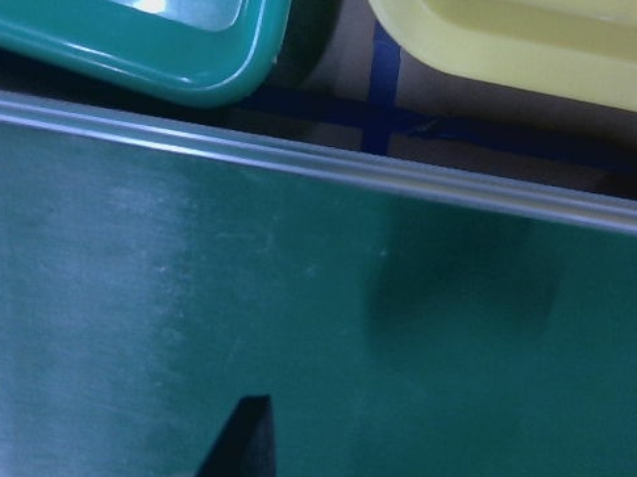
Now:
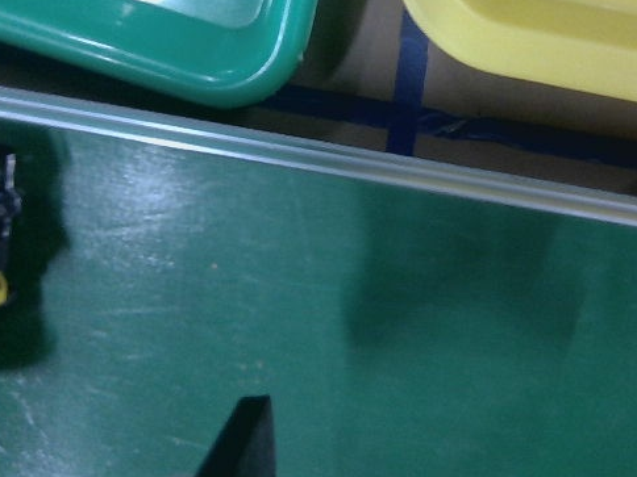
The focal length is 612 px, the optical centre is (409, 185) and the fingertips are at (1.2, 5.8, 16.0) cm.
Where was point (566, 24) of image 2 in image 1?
[531, 30]
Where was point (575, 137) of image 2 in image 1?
[544, 137]
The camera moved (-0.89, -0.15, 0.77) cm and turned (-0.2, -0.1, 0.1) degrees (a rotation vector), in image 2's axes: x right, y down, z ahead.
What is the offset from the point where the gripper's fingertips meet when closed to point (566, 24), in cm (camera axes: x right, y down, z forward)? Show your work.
In image 1: (531, 30)
Lens distortion: small
Corrected for the turn = (531, 30) rotated by (0.2, 0.1, -0.1) degrees = (532, 27)
Disparity in x = 532 − 566 = -34 px
Pixels from centre = 532 − 409 = 123 px
Depth = (focal length × move right − pixels from centre × move ahead) / disparity = (612 × (-0.89) − 123 × 0.77) / (-34) = (-544.68 − 94.71) / (-34) = -639.39 / (-34) = 18.8 cm
Right of the camera = (x − centre x) × depth / focal length = (566 − 409) × 18.8 / 612 = 4.8 cm
Down from the camera = (y − centre y) × depth / focal length = (24 − 185) × 18.8 / 612 = -4.9 cm
Offset = (right, down, depth) − fingertips = (4.8, -4.9, 18.8) − (1.2, 5.8, 16.0) = (3.6, -10.7, 2.8) cm
Between the fingers? no
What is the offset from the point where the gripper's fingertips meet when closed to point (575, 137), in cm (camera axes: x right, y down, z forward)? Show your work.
In image 1: (544, 137)
Lens distortion: small
Corrected for the turn = (544, 137) rotated by (0.2, 0.1, -0.1) degrees = (545, 135)
Disparity in x = 545 − 575 = -30 px
Pixels from centre = 545 − 409 = 136 px
Depth = (focal length × move right − pixels from centre × move ahead) / disparity = (612 × (-0.89) − 136 × 0.77) / (-30) = (-544.68 − 104.72) / (-30) = -649.4 / (-30) = 21.6 cm
Right of the camera = (x − centre x) × depth / focal length = (575 − 409) × 21.6 / 612 = 5.9 cm
Down from the camera = (y − centre y) × depth / focal length = (137 − 185) × 21.6 / 612 = -1.7 cm
Offset = (right, down, depth) − fingertips = (5.9, -1.7, 21.6) − (1.2, 5.8, 16.0) = (4.7, -7.5, 5.6) cm
Between the fingers? no
